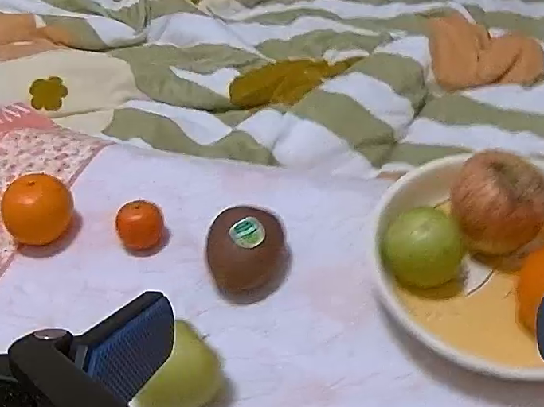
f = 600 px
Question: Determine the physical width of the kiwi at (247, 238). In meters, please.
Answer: About 0.052 m.

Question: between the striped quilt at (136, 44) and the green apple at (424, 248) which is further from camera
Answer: The striped quilt.

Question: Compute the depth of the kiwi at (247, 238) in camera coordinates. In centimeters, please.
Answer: About 37.0 cm.

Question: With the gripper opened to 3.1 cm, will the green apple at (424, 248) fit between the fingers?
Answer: No.

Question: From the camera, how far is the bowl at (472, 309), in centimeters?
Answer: About 37.2 cm.

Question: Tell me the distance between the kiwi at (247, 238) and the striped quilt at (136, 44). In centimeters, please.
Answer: About 81.9 cm.

